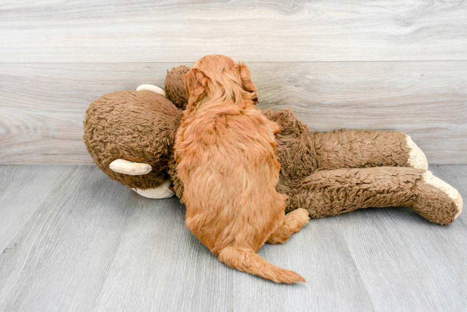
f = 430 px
<question>Say whether the golden brown puppy at (232, 169) sits closer to the lens than the brown teddy bear does.</question>
<answer>yep</answer>
<question>Could you tell me how far apart the golden brown puppy at (232, 169) and the brown teddy bear at (300, 157) really are? (Unit: mm)</question>
<answer>154</answer>
<question>Is pixel (290, 75) nearer the camera than pixel (99, 253) is?</question>
<answer>nope</answer>
